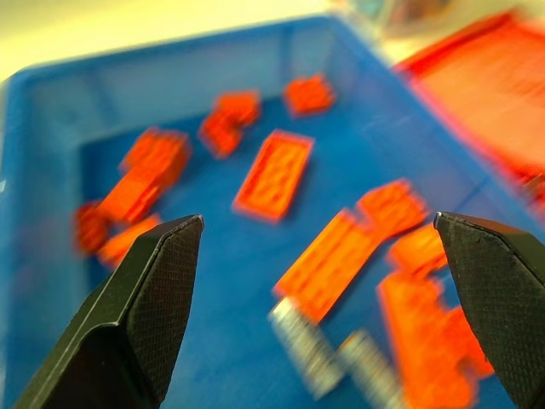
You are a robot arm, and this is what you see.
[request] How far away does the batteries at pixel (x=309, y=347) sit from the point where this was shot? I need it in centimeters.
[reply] 16.5 centimeters.
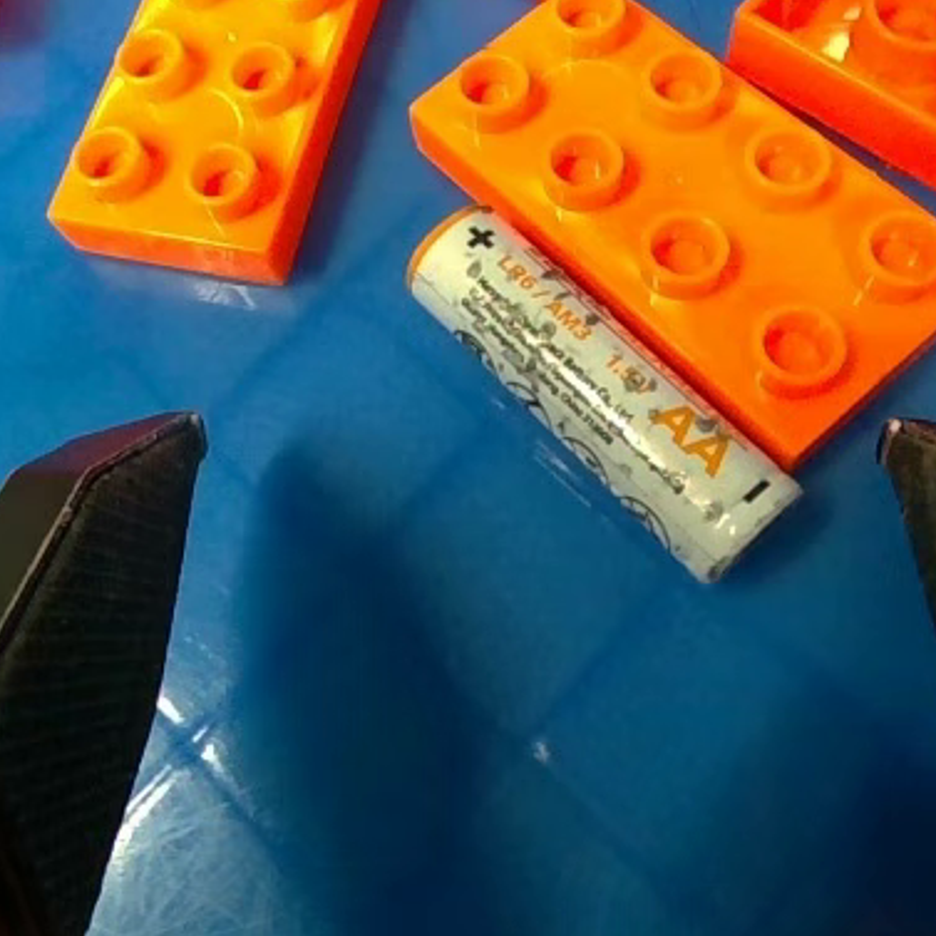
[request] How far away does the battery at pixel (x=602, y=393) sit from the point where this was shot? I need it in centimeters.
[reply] 10.2 centimeters.
